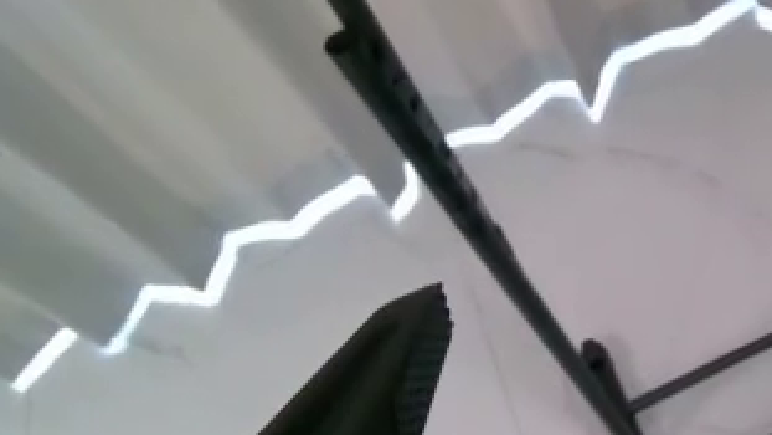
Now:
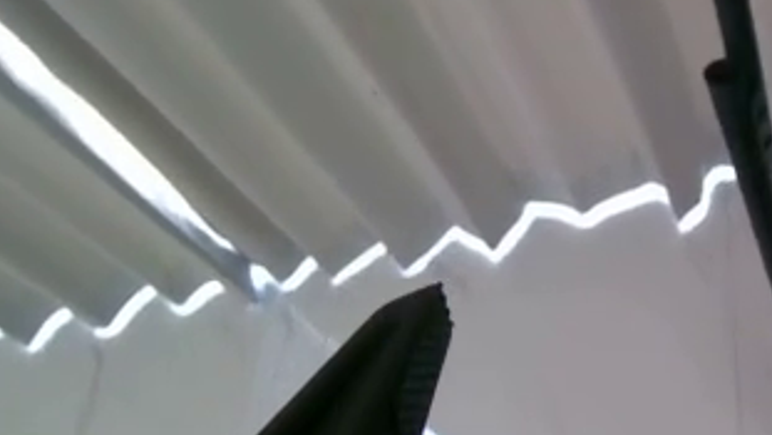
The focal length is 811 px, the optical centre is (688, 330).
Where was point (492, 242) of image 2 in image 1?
[200, 285]
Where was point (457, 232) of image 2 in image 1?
[153, 289]
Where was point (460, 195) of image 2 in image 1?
[147, 243]
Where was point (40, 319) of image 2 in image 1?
out of view
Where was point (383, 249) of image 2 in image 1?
[72, 333]
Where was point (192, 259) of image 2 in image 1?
out of view
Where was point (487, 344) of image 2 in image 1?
[224, 402]
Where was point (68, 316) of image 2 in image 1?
out of view
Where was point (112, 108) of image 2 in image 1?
out of view
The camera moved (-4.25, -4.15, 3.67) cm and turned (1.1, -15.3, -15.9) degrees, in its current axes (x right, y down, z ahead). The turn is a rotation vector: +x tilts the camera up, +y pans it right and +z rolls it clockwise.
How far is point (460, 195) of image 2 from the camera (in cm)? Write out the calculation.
Match in image 1: (147, 243)
Lens distortion: too large to triangulate
Estimated depth ≈ 146.8 cm
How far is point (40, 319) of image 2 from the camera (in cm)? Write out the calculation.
Match in image 1: out of view, so can't triangulate
Estimated depth ≈ 168.8 cm
